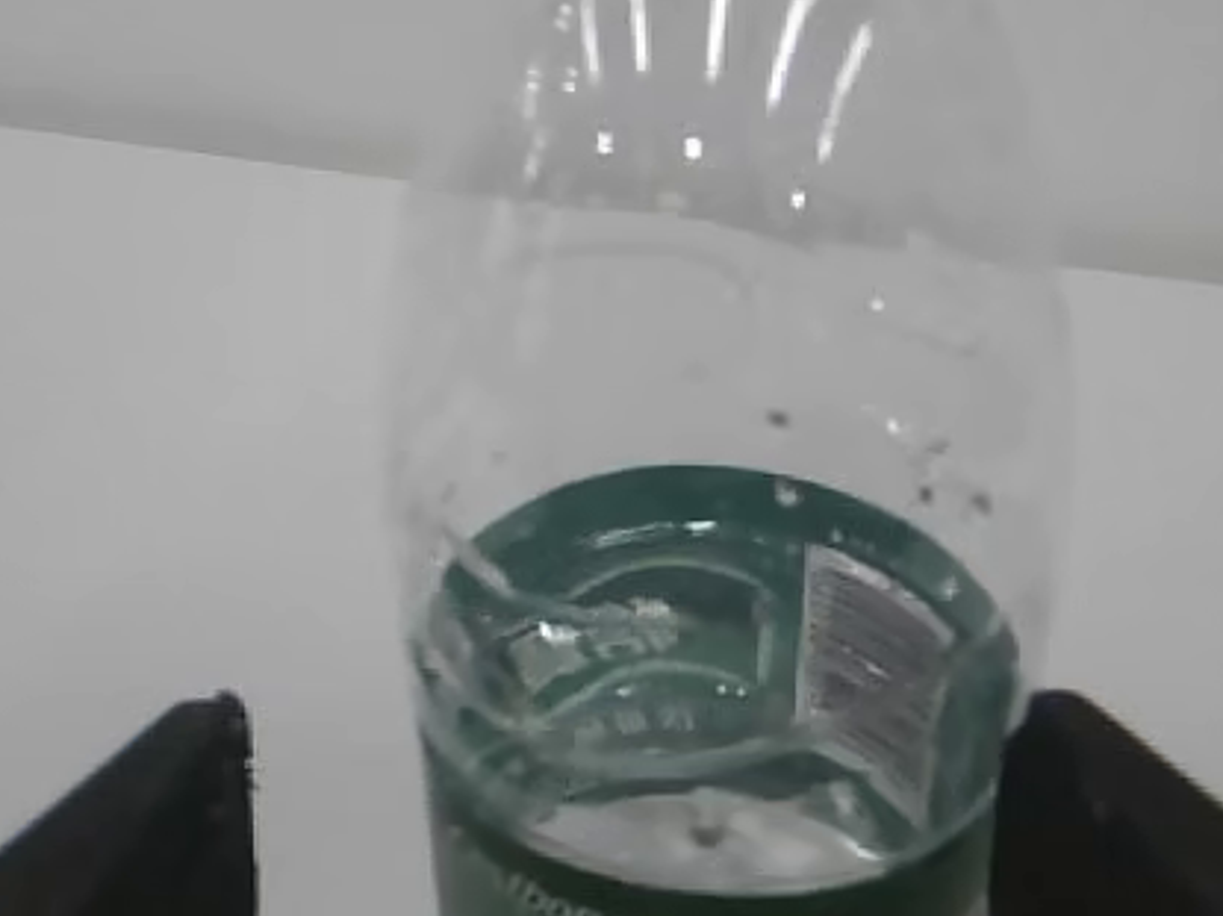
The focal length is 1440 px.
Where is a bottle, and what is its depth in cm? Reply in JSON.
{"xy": [729, 354], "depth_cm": 33.9}
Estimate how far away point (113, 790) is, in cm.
9.7
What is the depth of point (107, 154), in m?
0.431
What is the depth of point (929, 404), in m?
0.321
